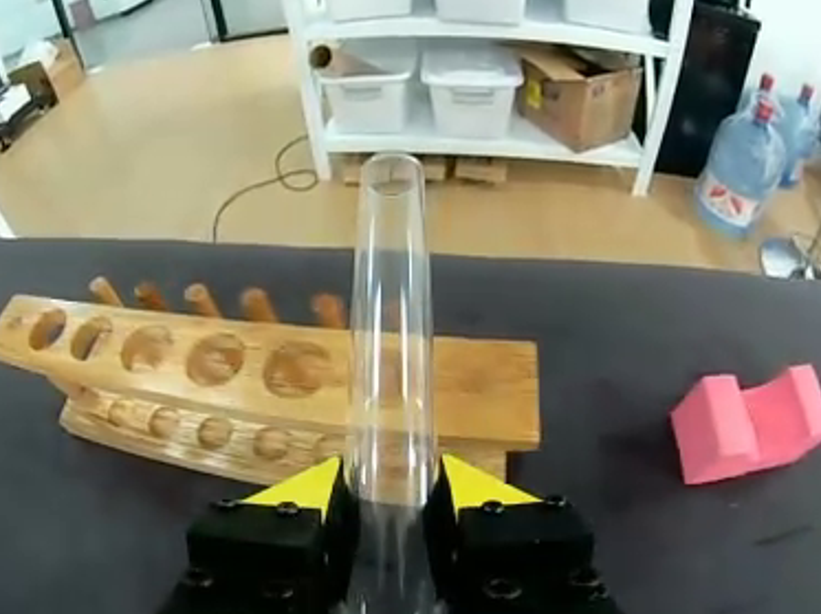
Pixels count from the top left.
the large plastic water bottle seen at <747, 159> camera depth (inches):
44.8
